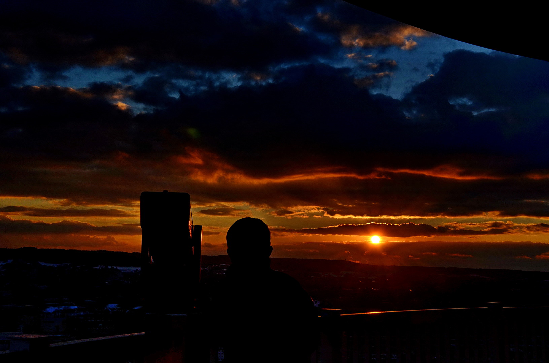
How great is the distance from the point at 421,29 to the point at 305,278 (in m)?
8.66

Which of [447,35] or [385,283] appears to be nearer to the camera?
[447,35]

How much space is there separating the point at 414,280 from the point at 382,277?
43.0 inches

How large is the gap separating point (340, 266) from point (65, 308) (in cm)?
776

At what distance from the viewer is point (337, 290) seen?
31.9 ft

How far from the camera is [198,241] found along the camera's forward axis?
2945mm

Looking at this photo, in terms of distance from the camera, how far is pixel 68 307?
858 cm

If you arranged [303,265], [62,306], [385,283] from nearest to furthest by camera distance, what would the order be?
[62,306] < [385,283] < [303,265]

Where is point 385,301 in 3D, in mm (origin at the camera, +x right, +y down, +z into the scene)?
(2462, 2667, 8648)

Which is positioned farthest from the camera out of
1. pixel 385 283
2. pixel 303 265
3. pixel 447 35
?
pixel 303 265

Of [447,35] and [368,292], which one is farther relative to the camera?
[368,292]

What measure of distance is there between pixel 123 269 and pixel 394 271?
8.44 meters

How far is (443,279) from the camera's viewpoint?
1028 cm

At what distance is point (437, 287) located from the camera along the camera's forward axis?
31.3 feet

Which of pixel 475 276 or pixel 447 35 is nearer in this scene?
pixel 447 35

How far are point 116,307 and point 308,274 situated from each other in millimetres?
5288

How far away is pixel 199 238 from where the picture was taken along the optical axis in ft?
9.80

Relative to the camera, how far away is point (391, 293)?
9305 mm

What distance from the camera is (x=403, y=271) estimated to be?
11.7 meters

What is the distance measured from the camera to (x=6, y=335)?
2.14 metres

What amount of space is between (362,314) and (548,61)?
3.08 meters

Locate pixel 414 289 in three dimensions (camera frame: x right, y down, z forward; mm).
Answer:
(3385, 2616, 9461)

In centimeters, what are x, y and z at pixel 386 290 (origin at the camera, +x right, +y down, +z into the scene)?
(273, 265, 952)
